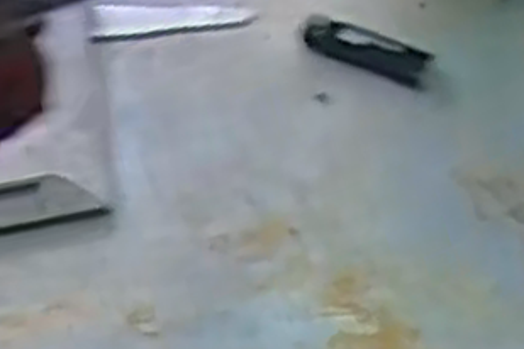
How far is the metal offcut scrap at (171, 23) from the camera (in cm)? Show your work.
Edges: (89, 18), (255, 18)
Real size ≈ 9.7 cm
Apparent size = 255 − 89 = 166 px
Focal length ≈ 1220 px
Depth = focal length × real size ÷ apparent size = 1220 × 9.7 ÷ 166 = 71.3 cm
